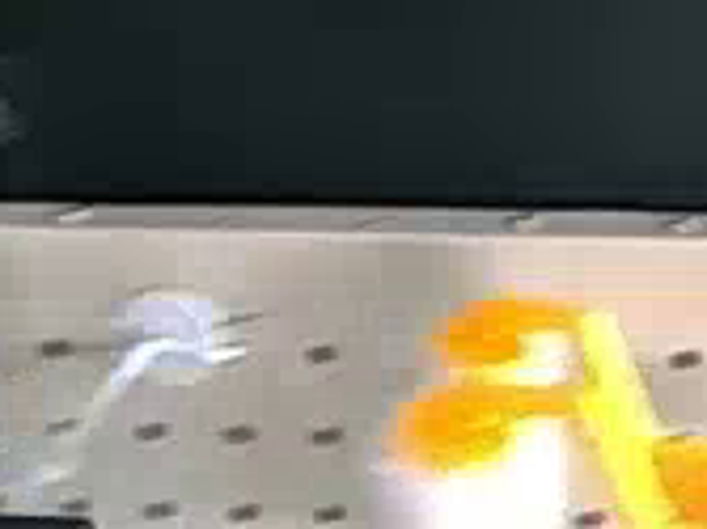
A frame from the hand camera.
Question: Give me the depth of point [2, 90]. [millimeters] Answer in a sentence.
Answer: The range from the camera to point [2, 90] is 357 millimetres.

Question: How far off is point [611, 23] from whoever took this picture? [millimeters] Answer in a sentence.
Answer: Point [611, 23] lies at roughly 296 millimetres from the camera.

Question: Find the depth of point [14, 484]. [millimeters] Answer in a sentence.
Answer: From the viewpoint of this photo, point [14, 484] is 348 millimetres away.

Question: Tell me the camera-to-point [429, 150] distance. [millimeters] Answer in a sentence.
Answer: Point [429, 150] lies at roughly 324 millimetres from the camera.

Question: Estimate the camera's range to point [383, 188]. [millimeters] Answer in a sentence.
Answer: The estimated depth of point [383, 188] from the camera is 332 millimetres.

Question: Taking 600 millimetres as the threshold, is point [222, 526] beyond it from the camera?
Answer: no

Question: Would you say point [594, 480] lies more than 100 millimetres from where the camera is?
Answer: yes

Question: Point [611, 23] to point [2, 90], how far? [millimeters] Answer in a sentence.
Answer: The straight-line distance between point [611, 23] and point [2, 90] is 220 millimetres.

